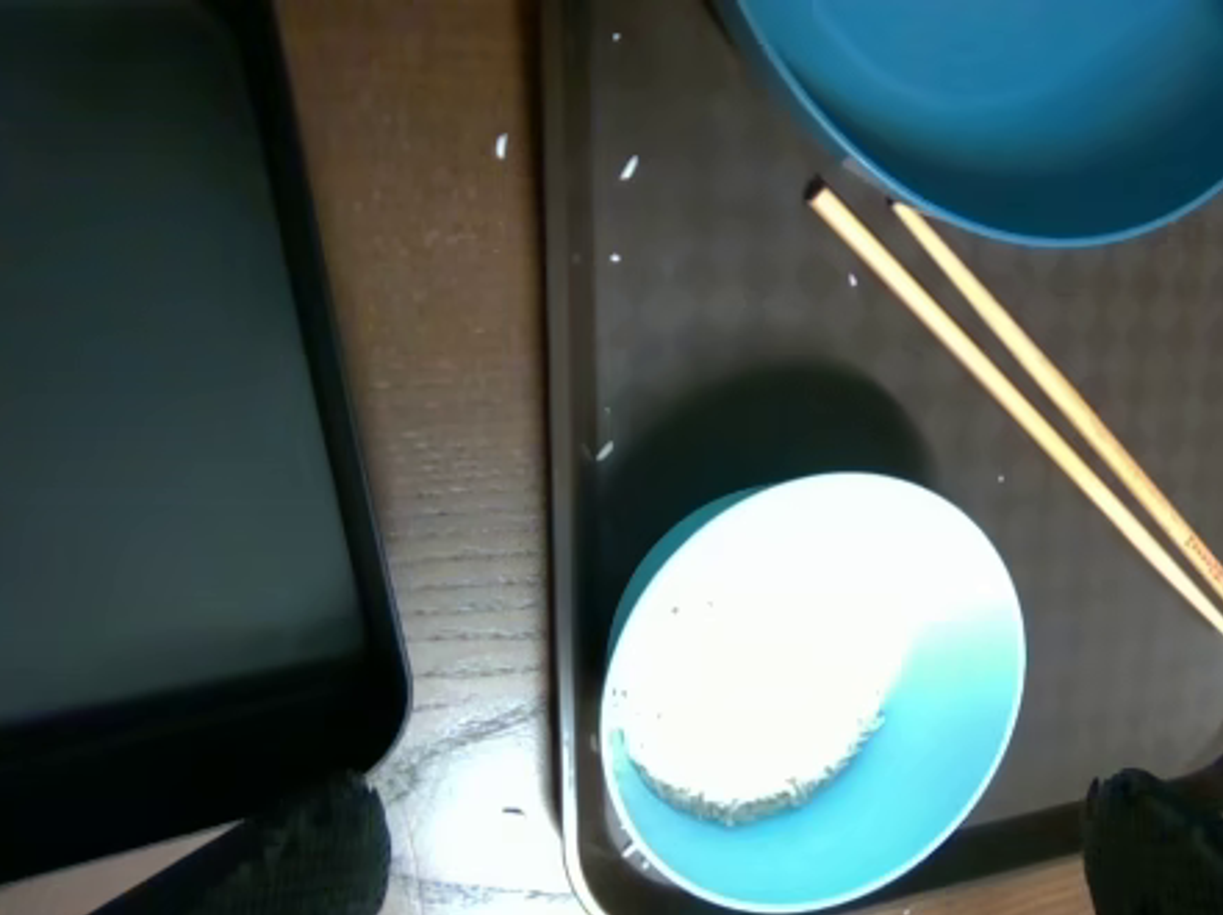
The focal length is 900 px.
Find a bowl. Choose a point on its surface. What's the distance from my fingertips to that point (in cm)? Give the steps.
Where the fingertips would meet: pixel (722, 820), depth ≈ 9.5 cm
Bowl: pixel (849, 542), depth ≈ 26.7 cm
Forward = object depth - fingertip depth = 26.7 - 9.5 = 17.2 cm
Right of the fingertips ≈ 3.6 cm
Down from the fingertips ≈ -2.2 cm
Straight-line distance = sqrt(forward^2 + right^2 + down^2) = sqrt(17.2^2 + 3.6^2 + (-2.2)^2) = 17.7 cm
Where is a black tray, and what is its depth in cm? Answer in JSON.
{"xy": [73, 198], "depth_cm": 19.5}
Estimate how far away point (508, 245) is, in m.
0.232
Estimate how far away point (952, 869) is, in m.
0.316
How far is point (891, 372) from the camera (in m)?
0.277
